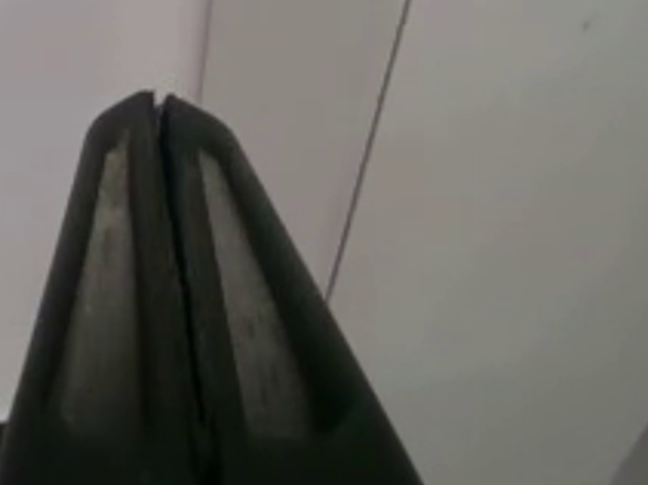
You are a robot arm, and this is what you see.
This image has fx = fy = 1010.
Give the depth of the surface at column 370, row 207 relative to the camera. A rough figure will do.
503 millimeters

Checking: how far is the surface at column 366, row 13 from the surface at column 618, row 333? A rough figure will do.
300 millimeters

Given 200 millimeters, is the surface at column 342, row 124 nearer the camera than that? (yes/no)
no

